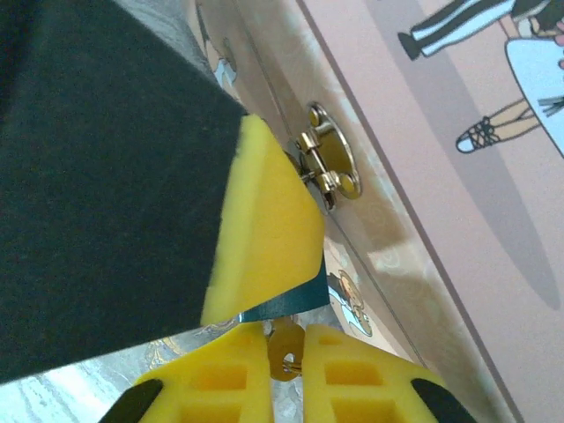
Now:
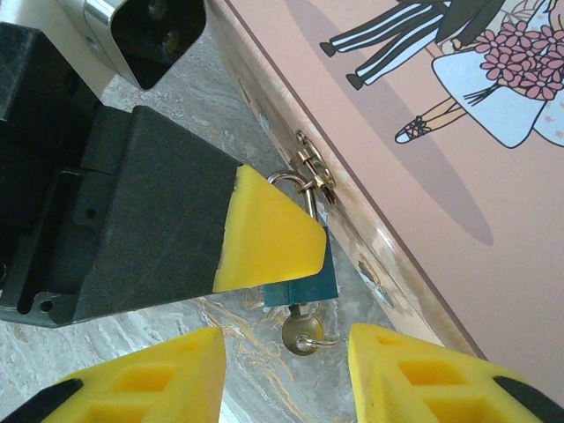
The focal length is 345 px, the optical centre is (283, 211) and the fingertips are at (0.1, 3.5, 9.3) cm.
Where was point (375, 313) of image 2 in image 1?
[328, 316]
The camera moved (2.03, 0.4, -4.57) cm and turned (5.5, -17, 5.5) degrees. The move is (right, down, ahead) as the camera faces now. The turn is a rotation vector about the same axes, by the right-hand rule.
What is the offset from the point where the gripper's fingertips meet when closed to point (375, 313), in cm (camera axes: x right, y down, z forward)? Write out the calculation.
In image 1: (328, 316)
Lens distortion: small
Corrected for the turn = (328, 316) rotated by (-5.5, 17, -5.5) degrees = (457, 355)
Parallax in x = 457 − 375 = 82 px
Pixels from centre = 457 − 283 = 174 px
Depth = (focal length × move right − pixels from centre × move ahead) ÷ parallax = (345 × 2.03 − 174 × (-4.57)) ÷ 82 = (700.35 − (-795.18)) ÷ 82 = 1495.53 ÷ 82 = 18.2 cm
Right of the camera = (x − centre x) × depth ÷ focal length = (375 − 283) × 18.2 ÷ 345 = 4.9 cm
Down from the camera = (y − centre y) × depth ÷ focal length = (313 − 211) × 18.2 ÷ 345 = 5.4 cm
Offset = (right, down, depth) − fingertips = (4.9, 5.4, 18.2) − (0.1, 3.5, 9.3) = (4.8, 1.9, 8.9) cm
Between the fingers? no
